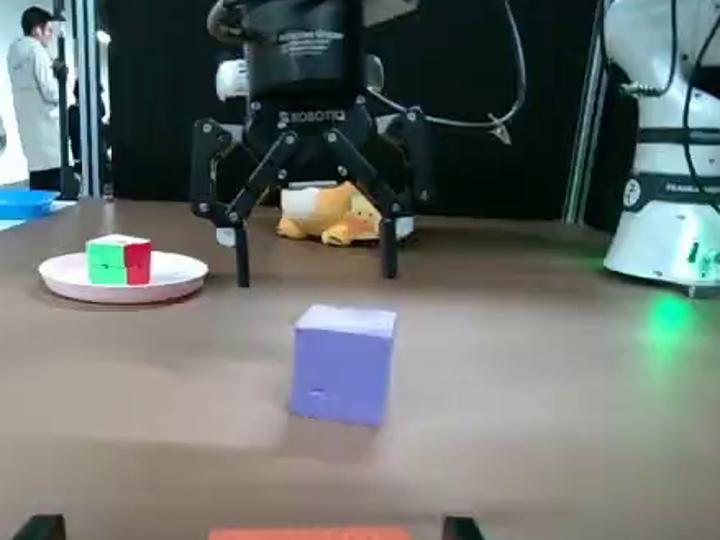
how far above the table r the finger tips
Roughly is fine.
85 mm.
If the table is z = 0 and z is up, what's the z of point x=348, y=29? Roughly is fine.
247 mm.
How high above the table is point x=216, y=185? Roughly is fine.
135 mm.
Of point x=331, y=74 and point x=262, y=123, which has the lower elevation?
Point x=262, y=123.
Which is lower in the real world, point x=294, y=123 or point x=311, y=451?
Point x=311, y=451.
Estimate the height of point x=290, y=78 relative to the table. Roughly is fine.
213 mm.
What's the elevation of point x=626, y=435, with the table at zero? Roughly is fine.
0 mm.
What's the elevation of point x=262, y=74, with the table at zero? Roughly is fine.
216 mm.
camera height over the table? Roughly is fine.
178 mm.
